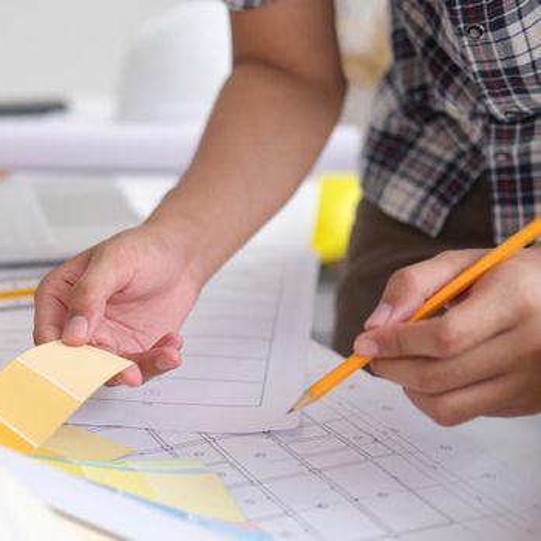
Physically, the yellow paint swatch at pixel x=163, y=484 is about 0.12 m in length.
The scene depth at the black object on desk is 2.14 m.
